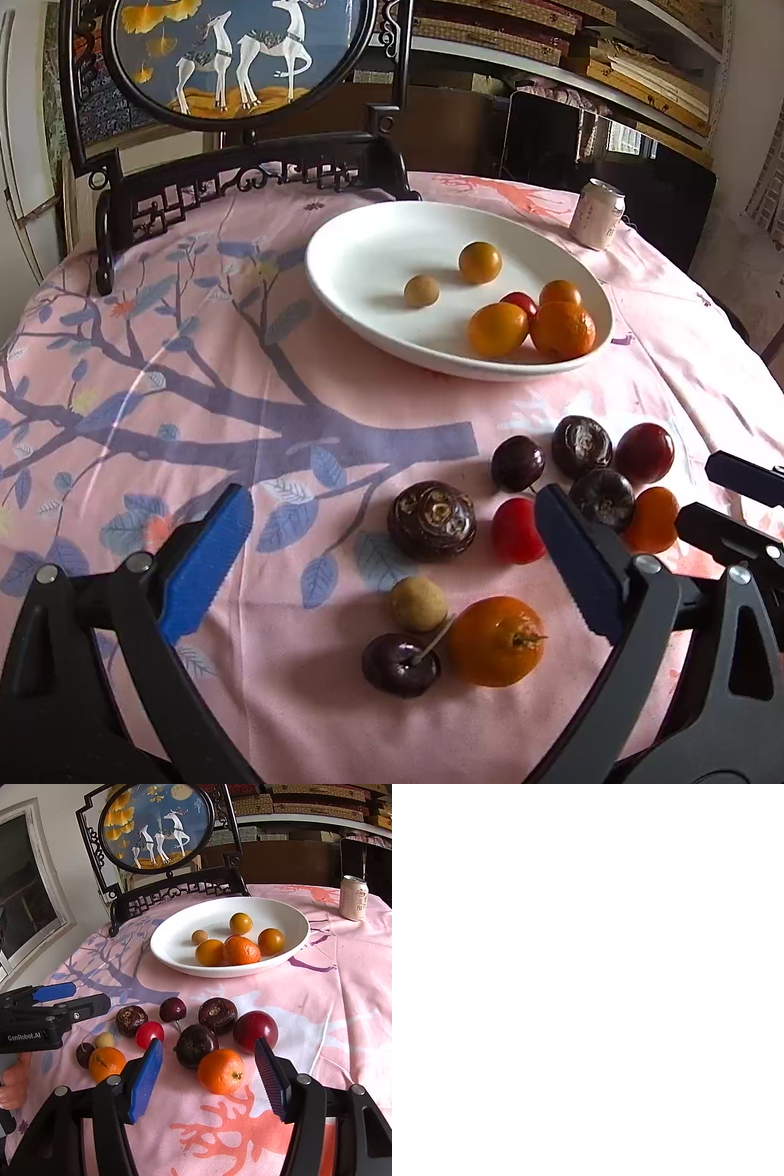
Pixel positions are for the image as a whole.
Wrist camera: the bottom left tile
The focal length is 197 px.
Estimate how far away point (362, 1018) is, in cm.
16.1
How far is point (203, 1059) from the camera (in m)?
0.147
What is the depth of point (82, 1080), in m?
0.174
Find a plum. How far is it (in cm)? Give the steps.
Location: (255, 1032)
Endpoints: (233, 1037), (277, 1025)
Apparent span = √((277 - 233)² + (1037 - 1025)²) = 46 px
Real span ≈ 3.9 cm
Distance = focal length × real span / apparent span = 197 × 3.9 / 46 = 16.7 cm
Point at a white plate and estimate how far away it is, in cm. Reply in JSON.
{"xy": [289, 911], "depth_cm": 31.0}
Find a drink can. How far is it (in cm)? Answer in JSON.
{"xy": [353, 898], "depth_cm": 28.0}
